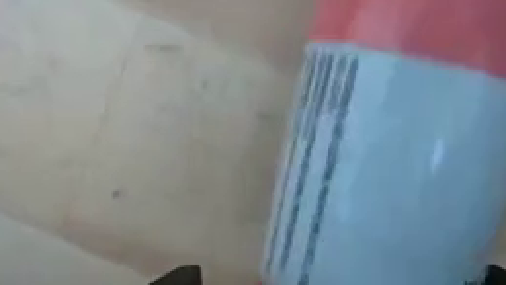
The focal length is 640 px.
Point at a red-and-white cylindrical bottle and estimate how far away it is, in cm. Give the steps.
Location: (405, 192)
Edge pixels: (276, 189), (492, 235)
Size in pixels = sqrt((492 - 276)^2 + (235 - 189)^2) = 221 px
Physical size ≈ 3.2 cm
Distance = focal length * physical size / size in pixels = 640 * 3.2 / 221 = 9.3 cm
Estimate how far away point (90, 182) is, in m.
0.121
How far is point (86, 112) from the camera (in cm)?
12.0
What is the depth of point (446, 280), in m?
0.089
